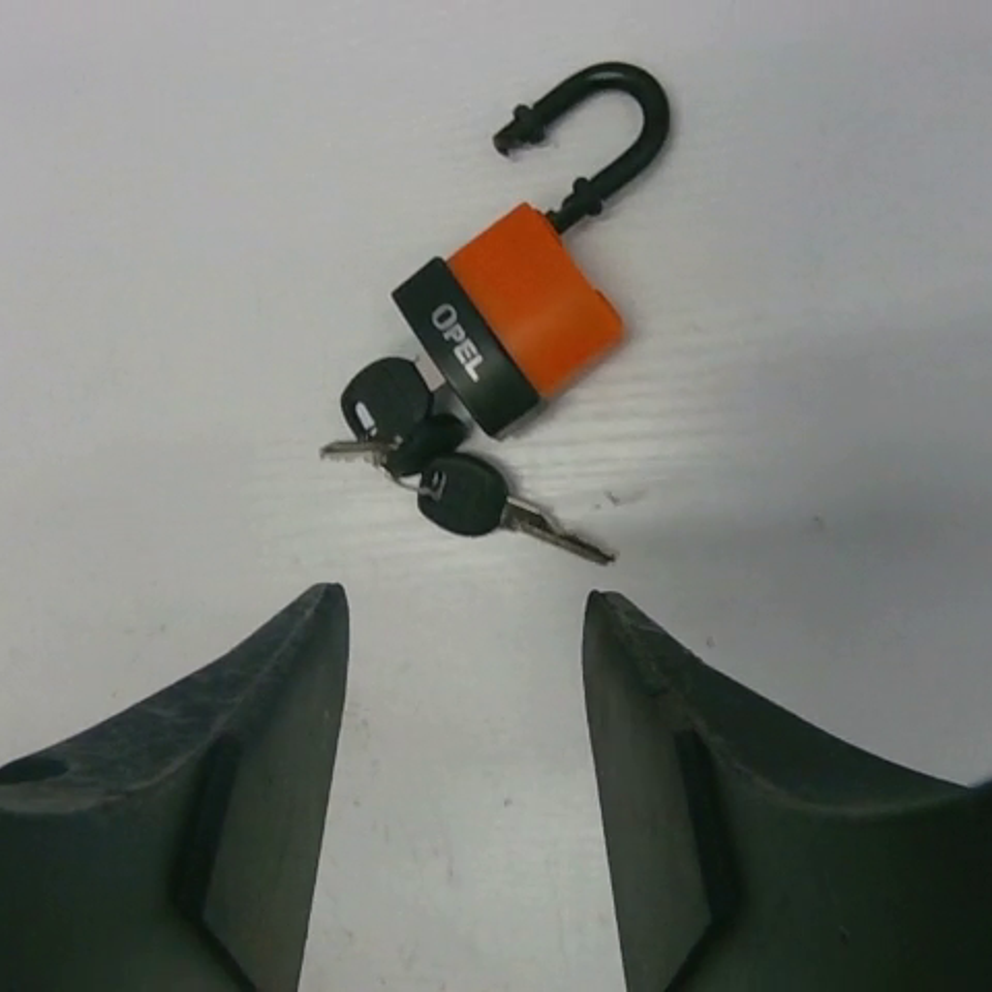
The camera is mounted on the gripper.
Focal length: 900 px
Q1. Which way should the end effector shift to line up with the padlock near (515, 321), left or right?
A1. right

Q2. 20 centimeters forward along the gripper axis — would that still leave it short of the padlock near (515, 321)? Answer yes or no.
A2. No.

